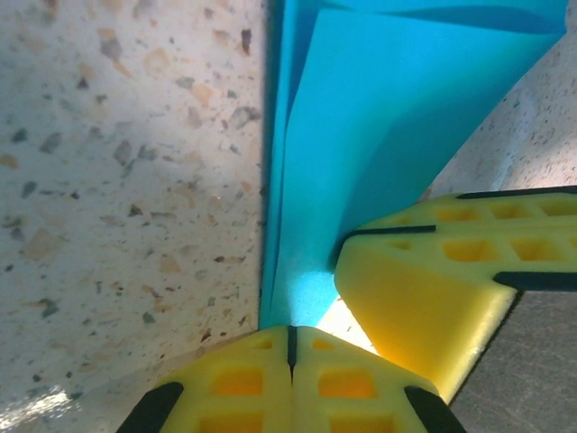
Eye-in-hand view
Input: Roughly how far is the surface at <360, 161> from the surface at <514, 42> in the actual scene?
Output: Approximately 5.8 cm.
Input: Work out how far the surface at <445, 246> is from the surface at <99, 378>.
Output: 7.5 cm
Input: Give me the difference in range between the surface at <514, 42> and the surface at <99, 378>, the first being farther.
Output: Roughly 2.8 cm farther from the camera.
